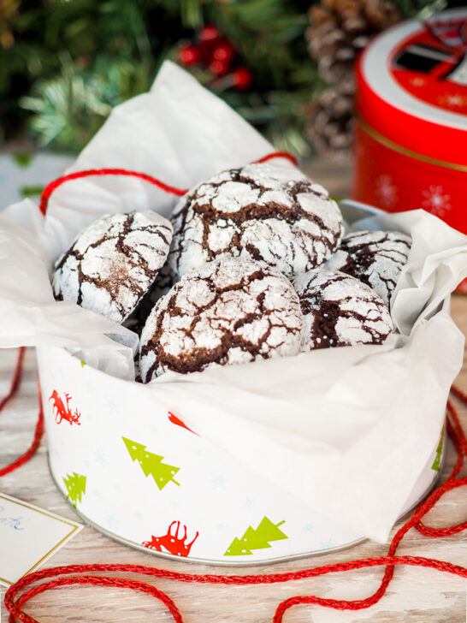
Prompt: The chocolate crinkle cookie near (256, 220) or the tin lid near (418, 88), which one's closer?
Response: the chocolate crinkle cookie

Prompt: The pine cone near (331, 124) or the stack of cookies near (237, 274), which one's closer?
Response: the stack of cookies

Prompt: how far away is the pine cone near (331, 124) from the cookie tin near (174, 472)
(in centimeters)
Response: 32.9 centimeters

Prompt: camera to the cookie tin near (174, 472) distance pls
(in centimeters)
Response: 34.5 centimeters

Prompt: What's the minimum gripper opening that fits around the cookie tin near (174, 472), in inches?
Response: 5.8 inches

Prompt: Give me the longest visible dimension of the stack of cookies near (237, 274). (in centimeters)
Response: 13.9 centimeters

